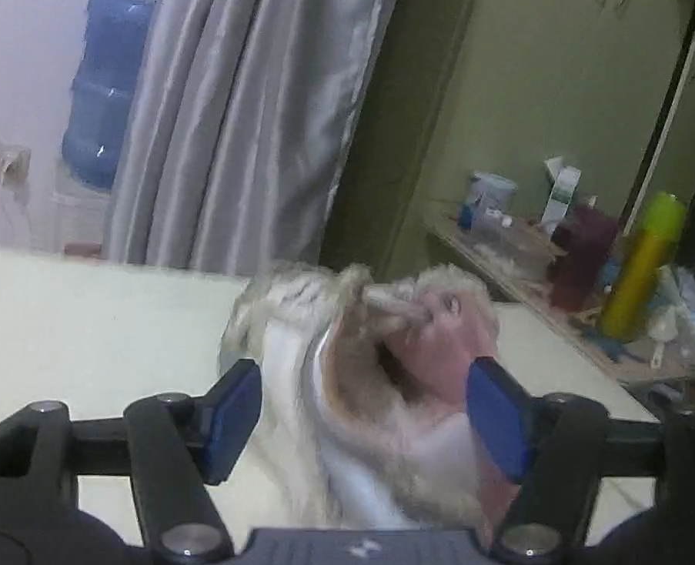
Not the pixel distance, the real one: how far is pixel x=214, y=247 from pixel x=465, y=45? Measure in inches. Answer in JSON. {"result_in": 24.1}
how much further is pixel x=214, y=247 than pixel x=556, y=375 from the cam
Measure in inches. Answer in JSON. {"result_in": 20.4}
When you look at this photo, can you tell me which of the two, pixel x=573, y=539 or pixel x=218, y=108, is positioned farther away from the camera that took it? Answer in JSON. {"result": "pixel x=218, y=108"}
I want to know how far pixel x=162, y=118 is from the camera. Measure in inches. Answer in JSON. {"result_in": 37.2}
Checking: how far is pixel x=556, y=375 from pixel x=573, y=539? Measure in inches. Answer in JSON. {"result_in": 17.4}
